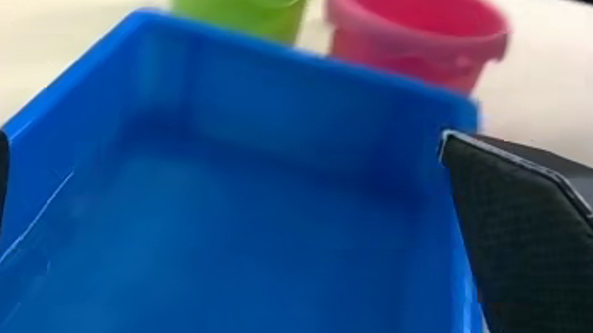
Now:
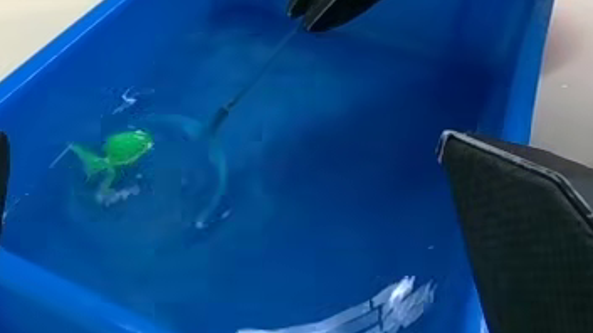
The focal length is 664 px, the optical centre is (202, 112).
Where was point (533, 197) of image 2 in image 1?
on the gripper
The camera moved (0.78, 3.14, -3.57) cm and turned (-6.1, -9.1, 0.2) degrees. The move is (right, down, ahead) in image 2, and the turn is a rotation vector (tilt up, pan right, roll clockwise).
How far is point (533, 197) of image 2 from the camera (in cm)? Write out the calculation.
Match in image 1: it moves with the camera, so can't triangulate
Depth by eye ≈ 7.5 cm
